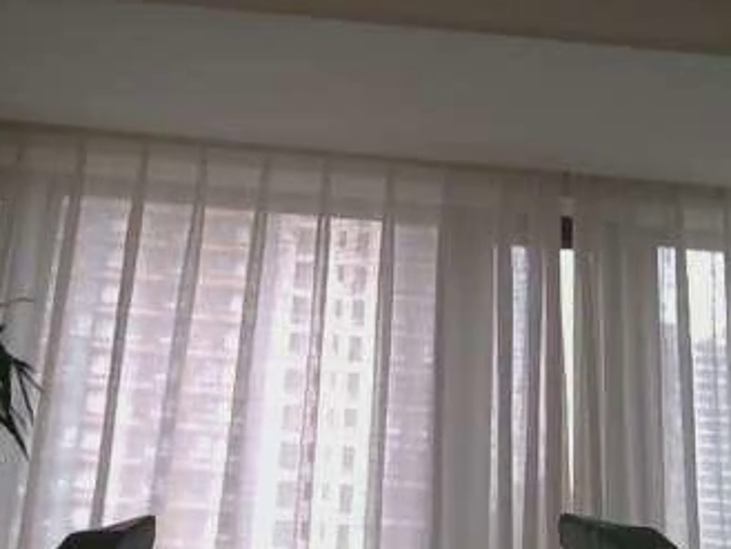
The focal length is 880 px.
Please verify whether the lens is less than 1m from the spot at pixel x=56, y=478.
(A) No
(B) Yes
(A) No
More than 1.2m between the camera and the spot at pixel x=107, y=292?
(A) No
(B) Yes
(B) Yes
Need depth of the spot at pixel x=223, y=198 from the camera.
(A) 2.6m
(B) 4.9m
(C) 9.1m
(A) 2.6m
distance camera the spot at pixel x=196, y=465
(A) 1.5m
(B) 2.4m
(B) 2.4m
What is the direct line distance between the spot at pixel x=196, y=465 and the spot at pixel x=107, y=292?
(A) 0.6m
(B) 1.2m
(A) 0.6m
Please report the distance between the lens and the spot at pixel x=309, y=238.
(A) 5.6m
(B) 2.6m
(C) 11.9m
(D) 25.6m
(B) 2.6m
